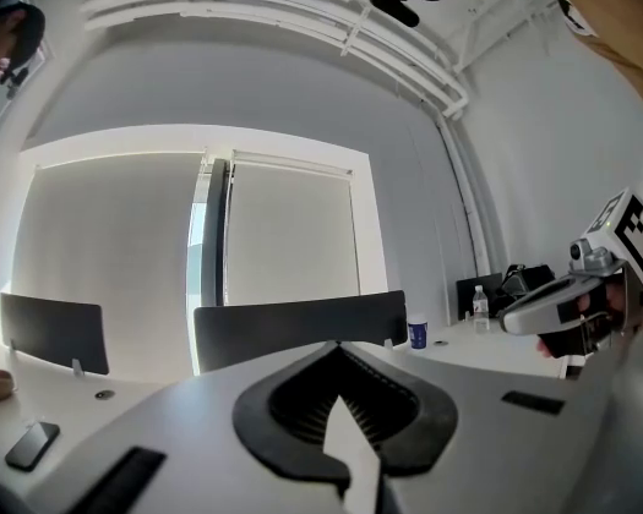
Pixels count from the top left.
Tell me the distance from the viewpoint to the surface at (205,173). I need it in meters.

0.868 meters

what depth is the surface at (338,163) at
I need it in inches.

41.8 inches

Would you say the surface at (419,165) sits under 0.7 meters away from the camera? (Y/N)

N

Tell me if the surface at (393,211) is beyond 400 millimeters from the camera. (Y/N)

Y

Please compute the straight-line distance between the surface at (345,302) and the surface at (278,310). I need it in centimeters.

24.2 centimeters

